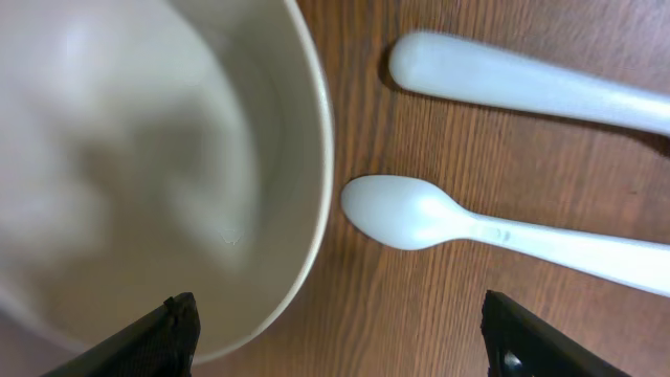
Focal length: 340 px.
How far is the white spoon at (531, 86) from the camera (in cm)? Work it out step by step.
Actual span ≈ 1.8 cm
Edge pixels: (527, 110), (536, 60)
Apparent span = √((536 - 527)² + (110 - 60)²) = 51 px
Distance from the camera = focal length · actual span / apparent span = 340 · 1.8 / 51 = 12.0 cm
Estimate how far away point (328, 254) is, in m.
0.175
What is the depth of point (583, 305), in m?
0.152
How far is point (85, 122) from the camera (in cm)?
16.8
